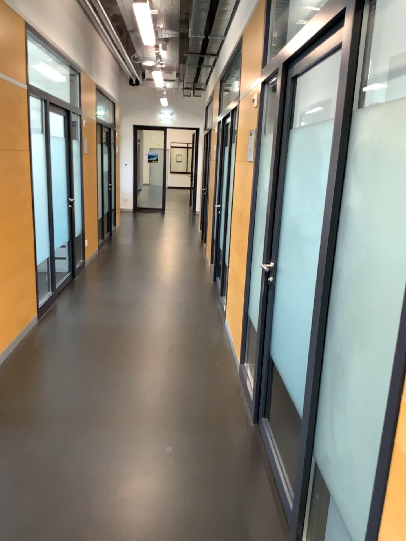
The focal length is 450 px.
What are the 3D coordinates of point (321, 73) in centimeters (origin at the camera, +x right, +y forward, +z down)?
(87, 328, -139)

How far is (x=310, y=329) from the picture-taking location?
1.67 metres

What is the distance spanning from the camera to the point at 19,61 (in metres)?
3.35

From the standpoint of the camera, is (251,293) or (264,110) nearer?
(264,110)

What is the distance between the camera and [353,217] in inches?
57.2

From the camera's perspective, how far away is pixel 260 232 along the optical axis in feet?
8.48

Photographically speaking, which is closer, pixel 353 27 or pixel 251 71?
pixel 353 27

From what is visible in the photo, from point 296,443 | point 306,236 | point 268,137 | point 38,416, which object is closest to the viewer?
point 306,236

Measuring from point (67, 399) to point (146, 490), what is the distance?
0.98m

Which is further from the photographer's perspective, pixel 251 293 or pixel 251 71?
pixel 251 71

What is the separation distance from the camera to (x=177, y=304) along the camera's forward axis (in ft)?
16.2

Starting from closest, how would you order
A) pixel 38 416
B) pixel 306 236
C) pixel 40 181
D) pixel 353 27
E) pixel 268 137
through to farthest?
pixel 353 27 → pixel 306 236 → pixel 268 137 → pixel 38 416 → pixel 40 181

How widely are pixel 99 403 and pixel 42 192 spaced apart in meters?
2.33

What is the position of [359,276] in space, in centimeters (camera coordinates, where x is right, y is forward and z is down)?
(48, 137, 4)

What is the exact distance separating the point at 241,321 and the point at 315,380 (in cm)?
199

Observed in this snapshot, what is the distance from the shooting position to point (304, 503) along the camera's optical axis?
5.88ft

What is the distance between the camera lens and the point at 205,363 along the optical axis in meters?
3.53

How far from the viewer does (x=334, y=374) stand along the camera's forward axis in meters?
1.51

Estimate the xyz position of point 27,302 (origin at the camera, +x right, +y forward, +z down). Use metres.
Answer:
(-1.44, 3.70, 0.31)

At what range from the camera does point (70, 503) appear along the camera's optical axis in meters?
2.05

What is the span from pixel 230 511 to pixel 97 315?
276 cm

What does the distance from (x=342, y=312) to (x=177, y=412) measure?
1672 mm

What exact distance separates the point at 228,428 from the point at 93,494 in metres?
0.88
